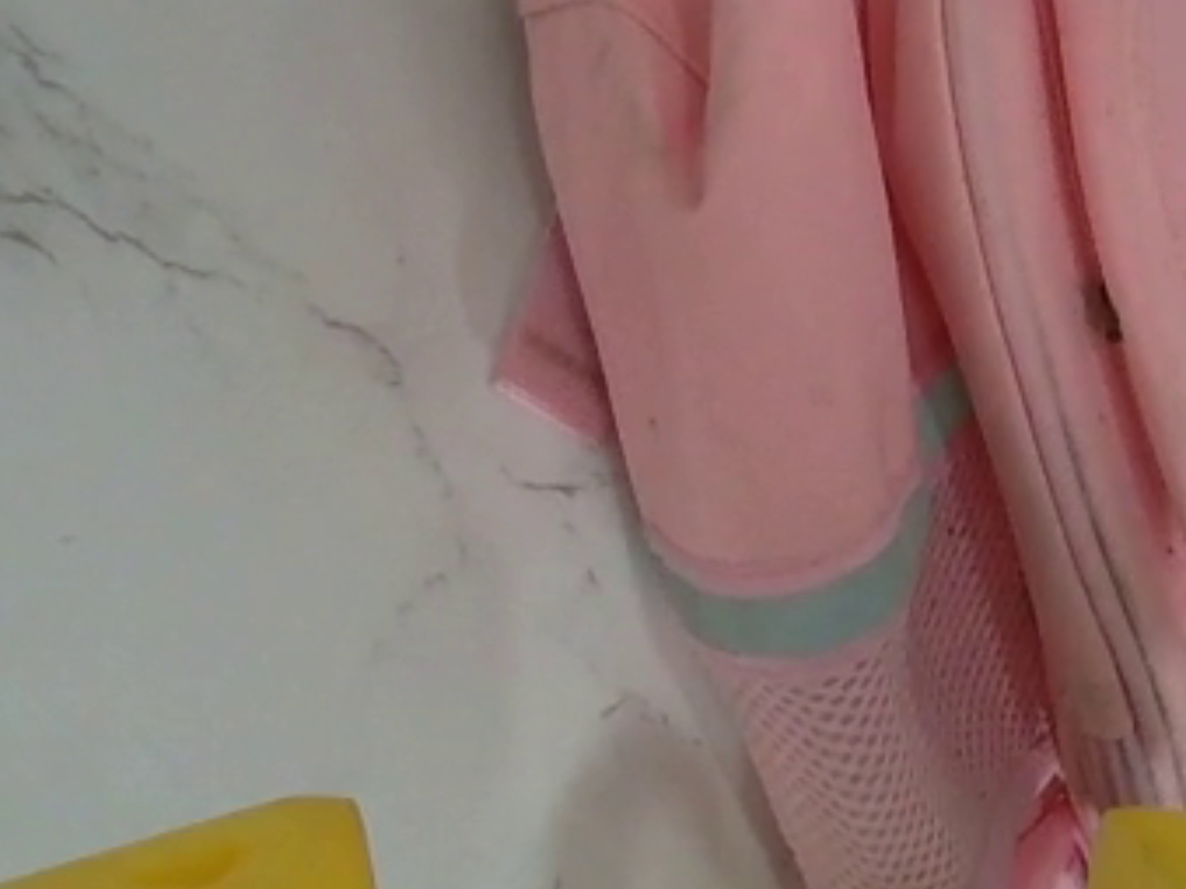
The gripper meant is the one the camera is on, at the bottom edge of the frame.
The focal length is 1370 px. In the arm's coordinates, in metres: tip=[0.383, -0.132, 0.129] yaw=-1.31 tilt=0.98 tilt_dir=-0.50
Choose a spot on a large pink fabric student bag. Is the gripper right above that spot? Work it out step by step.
Large pink fabric student bag: at (1079, 33)
Spot straight below the gripper: (97, 754)
Error right in the picture ≈ 0.096 m
Error up in the picture ≈ 0.102 m
Picture right, in the arm's axes = (cos(yaw), sin(yaw)) = (cos(-1.31), sin(-1.31)) = (0.258, -0.966)
Picture up, in the arm's axes = (-sin(yaw), cos(yaw)) = (0.966, 0.258)
Move = error right * picture right + error up * picture up = 0.096 * (0.258, -0.966) + 0.102 * (0.966, 0.258) = (0.123, -0.066) m
Target = tip + move = (0.383, -0.132) + (0.123, -0.066) = (0.506, -0.198) m
Length of the move = sqrt(0.123^2 + (-0.066)^2) = 0.140 m
Lined up (within 0.02 m)? 0.140 >= 0.02, so no
